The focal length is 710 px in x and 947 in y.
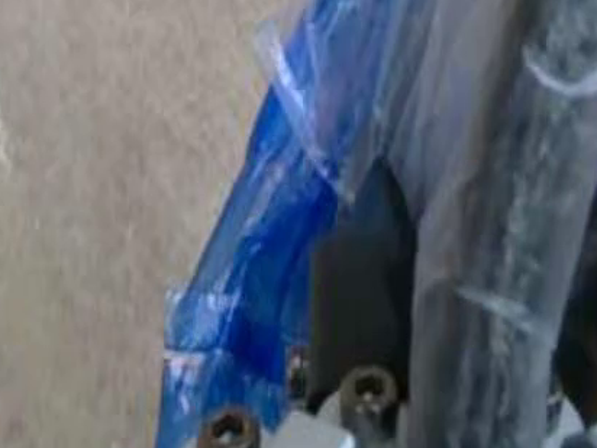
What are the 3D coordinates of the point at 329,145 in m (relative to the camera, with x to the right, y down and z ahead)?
(0.006, -0.012, 0.141)

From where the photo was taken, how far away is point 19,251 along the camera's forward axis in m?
0.466

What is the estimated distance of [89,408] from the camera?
0.488 meters

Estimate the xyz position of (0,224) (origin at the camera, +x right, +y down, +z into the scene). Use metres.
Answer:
(-0.189, 0.000, 0.461)

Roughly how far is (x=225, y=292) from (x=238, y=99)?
420mm

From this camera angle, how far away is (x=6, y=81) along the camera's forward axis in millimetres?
465

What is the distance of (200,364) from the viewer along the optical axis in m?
0.151

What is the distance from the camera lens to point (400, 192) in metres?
0.130

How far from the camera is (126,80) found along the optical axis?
20.14 inches

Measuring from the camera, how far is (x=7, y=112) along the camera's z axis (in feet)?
1.527

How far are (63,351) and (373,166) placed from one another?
390 mm

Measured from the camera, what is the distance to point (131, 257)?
50.8cm

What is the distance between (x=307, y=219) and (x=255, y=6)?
17.66 inches

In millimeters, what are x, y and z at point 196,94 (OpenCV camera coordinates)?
(-76, -73, 541)

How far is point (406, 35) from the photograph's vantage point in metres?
0.134
